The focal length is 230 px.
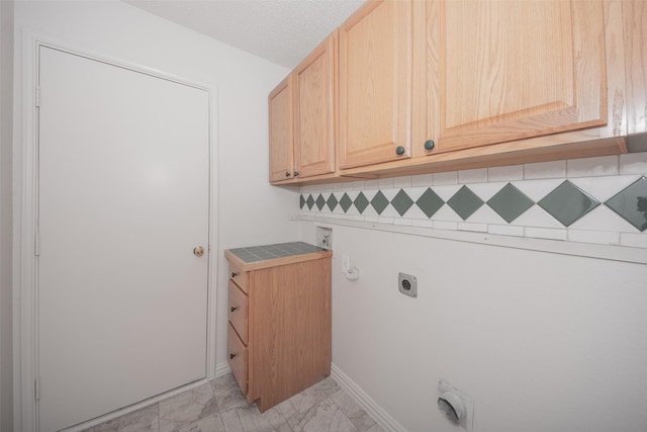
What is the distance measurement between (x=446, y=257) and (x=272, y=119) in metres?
1.54

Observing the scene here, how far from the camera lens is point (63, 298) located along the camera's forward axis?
1.23 meters

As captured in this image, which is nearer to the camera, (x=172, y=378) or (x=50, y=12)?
(x=50, y=12)

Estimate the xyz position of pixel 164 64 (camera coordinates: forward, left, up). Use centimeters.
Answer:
(148, 102, 97)

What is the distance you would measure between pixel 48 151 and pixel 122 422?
5.06 feet

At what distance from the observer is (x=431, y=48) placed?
31.2 inches

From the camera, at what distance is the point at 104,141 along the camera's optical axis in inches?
51.3

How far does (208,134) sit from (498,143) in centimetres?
166

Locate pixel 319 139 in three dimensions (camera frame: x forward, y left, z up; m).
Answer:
(1.30, 0.02, 0.43)

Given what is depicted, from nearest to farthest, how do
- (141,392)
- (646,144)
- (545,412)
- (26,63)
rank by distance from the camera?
(646,144), (545,412), (26,63), (141,392)

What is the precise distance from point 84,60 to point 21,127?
47 centimetres

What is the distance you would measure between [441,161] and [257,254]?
1.22 meters

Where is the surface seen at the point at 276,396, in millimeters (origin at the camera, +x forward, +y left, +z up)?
(1420, 290, -1110)

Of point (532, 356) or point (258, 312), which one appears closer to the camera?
point (532, 356)

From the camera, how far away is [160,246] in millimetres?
1476

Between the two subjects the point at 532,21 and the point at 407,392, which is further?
the point at 407,392

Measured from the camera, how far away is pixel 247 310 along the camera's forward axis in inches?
52.1

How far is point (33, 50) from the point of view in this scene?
1.14m

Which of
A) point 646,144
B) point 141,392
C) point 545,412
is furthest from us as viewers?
point 141,392

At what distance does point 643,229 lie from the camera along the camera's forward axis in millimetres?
610

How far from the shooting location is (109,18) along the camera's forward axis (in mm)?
1316

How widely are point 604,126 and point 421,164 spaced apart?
438 millimetres

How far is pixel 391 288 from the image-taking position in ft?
4.13
